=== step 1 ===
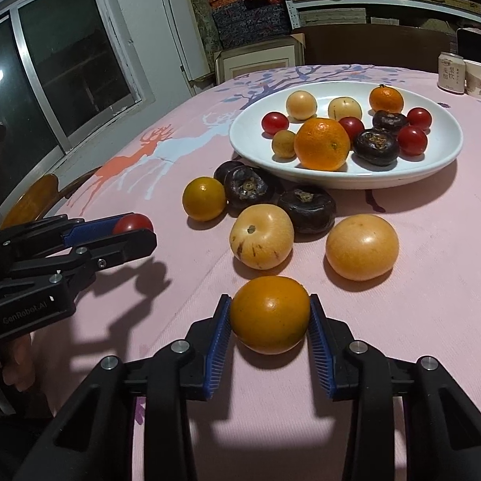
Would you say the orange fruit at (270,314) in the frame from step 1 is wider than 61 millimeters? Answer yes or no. no
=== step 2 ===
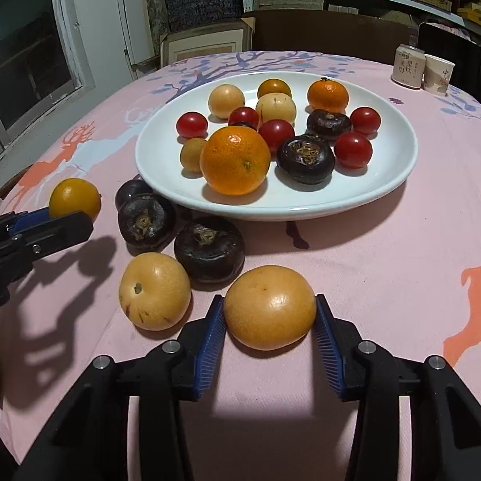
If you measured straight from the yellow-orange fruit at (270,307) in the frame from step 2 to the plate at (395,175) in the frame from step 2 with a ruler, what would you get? Best guess: 119 millimeters.
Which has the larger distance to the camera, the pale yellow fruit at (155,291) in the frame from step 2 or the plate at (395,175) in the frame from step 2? That's the plate.
